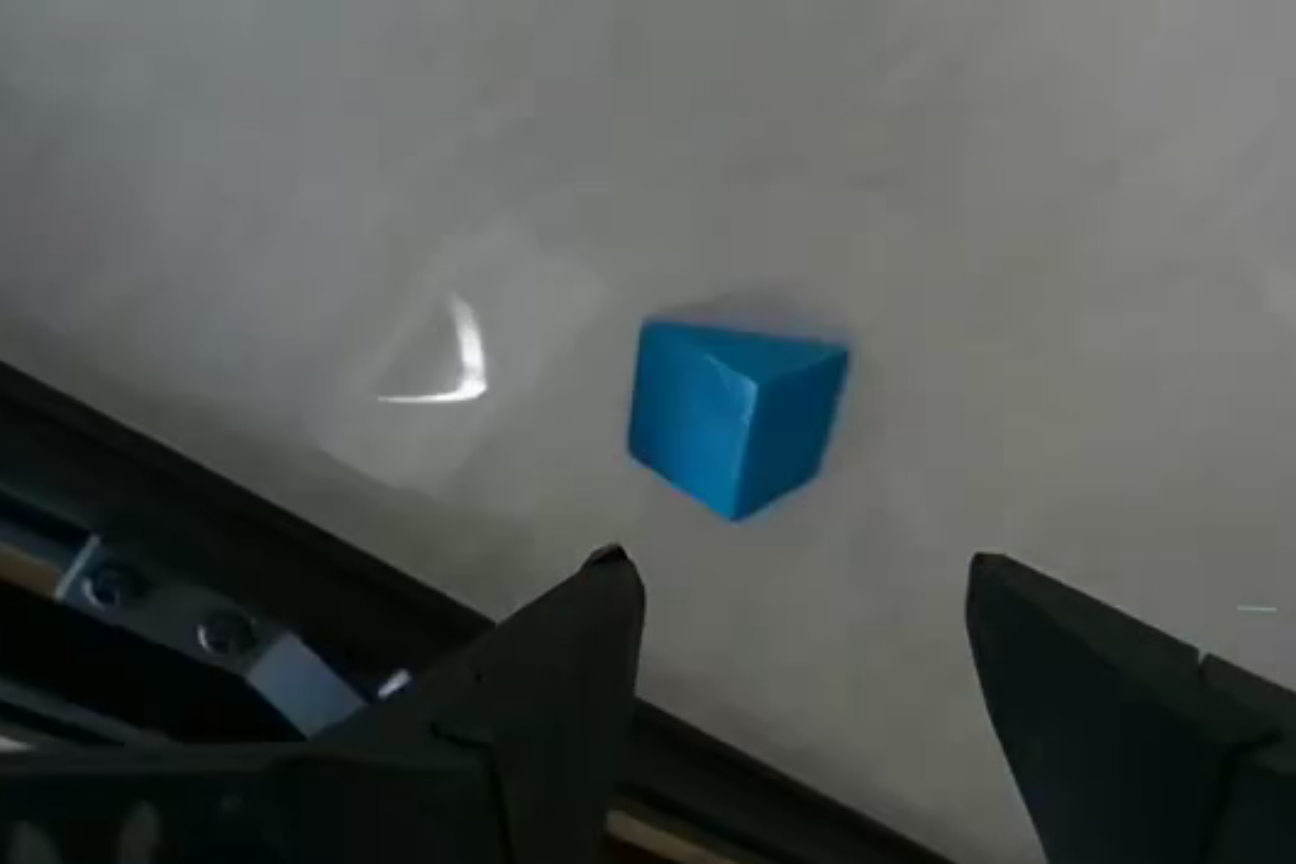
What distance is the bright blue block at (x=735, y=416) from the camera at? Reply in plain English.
It's 15.3 cm away.
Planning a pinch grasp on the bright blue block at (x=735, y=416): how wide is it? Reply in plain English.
I'd say 4.2 cm.
